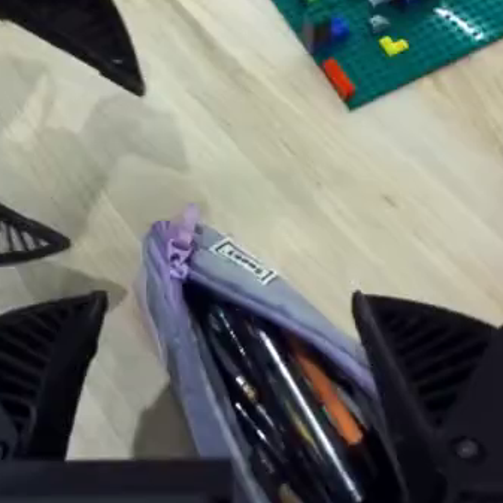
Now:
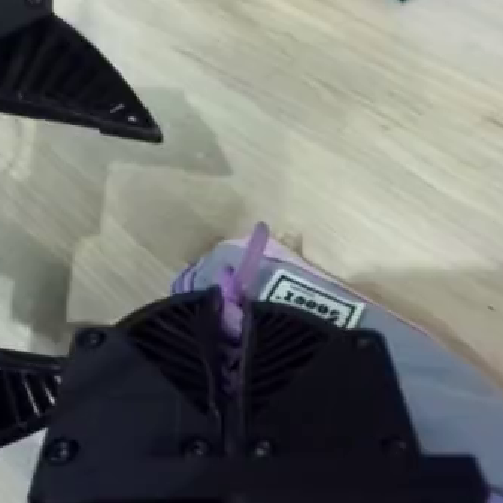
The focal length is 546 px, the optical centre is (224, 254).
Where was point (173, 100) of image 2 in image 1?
[173, 120]
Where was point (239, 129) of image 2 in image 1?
[218, 156]
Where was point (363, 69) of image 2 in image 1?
[314, 143]
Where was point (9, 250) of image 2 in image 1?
[10, 191]
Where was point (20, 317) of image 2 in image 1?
hidden
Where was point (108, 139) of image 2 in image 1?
[118, 135]
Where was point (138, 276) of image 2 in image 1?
[109, 236]
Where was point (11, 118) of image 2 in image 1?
[46, 99]
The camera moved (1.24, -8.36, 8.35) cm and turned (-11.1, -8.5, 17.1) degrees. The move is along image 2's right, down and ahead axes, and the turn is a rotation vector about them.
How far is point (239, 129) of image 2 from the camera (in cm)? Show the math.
In image 1: (218, 156)
Lens distortion: small
Corrected for the turn = (218, 156) rotated by (11.1, 8.5, -17.1) degrees = (254, 36)
Parallax in y = 36 − 129 = -93 px
Pixels from centre = 36 − 254 = -218 px
Depth = (focal length × move down − pixels from centre × move ahead) ÷ parallax = (546 × (-8.36) − (-218) × 8.35) ÷ (-93) = (-4564.56 − (-1820.3)) ÷ (-93) = -2744.26 ÷ (-93) = 29.5 cm
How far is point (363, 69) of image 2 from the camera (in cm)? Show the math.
In image 1: (314, 143)
Lens distortion: small
Corrected for the turn = (314, 143) rotated by (11.1, 8.5, -17.1) degrees = (350, -15)
Parallax in y = -15 − 69 = -84 px
Pixels from centre = -15 − 254 = -269 px
Depth = (focal length × move down − pixels from centre × move ahead) ÷ parallax = (546 × (-8.36) − (-269) × 8.35) ÷ (-84) = (-4564.56 − (-2246.15)) ÷ (-84) = -2318.41 ÷ (-84) = 27.6 cm
